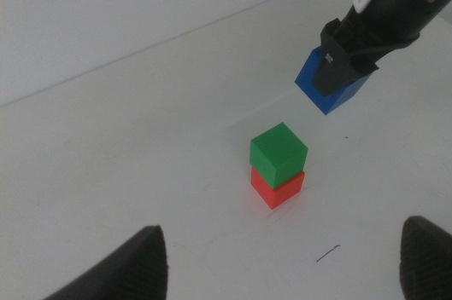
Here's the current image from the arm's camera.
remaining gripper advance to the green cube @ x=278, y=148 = 32.2 cm
